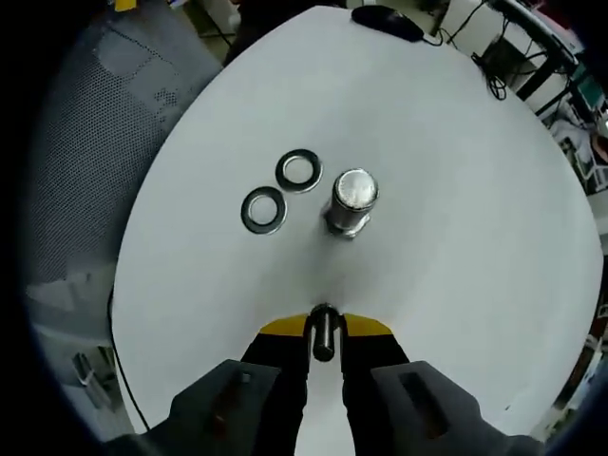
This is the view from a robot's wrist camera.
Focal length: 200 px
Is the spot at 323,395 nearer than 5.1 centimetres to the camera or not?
no
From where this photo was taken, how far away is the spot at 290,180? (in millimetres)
147 millimetres
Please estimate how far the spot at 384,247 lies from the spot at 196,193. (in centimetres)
16 centimetres
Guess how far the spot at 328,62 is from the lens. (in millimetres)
165 millimetres
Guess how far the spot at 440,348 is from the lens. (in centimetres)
13 centimetres
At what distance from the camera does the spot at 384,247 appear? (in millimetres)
139 millimetres
